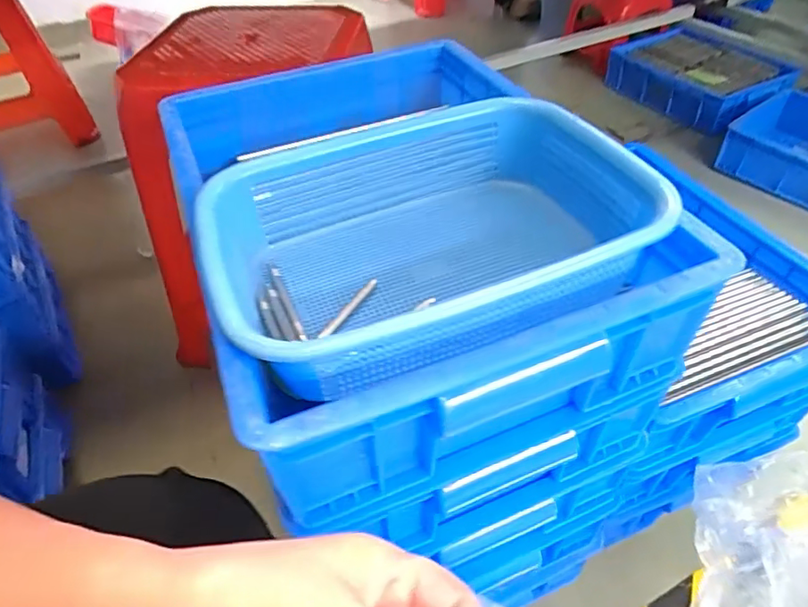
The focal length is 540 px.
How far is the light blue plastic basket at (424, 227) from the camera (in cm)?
38.0
